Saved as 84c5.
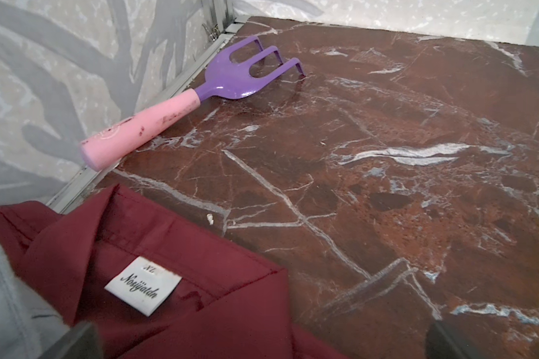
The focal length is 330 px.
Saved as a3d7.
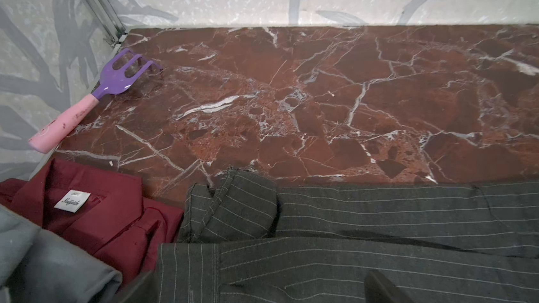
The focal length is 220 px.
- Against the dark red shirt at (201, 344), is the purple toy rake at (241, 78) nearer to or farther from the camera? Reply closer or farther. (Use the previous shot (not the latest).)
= farther
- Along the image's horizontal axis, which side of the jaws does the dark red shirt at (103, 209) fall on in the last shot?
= left
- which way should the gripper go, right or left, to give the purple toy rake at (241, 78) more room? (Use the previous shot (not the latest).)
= right
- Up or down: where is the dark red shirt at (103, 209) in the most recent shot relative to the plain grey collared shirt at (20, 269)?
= up
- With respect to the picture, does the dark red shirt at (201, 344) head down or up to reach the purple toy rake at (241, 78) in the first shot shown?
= up
